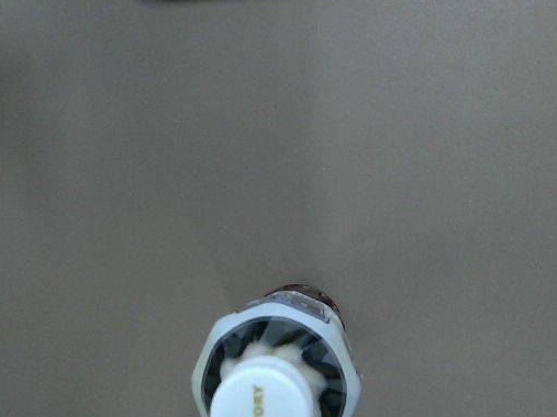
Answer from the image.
- depth at the spot at [164, 246]: 37 cm.
- range to the spot at [245, 126]: 37 cm.
- estimated depth of the spot at [232, 239]: 36 cm.
- the spot at [97, 24] camera range: 39 cm.
- the spot at [10, 294] camera distance: 37 cm.
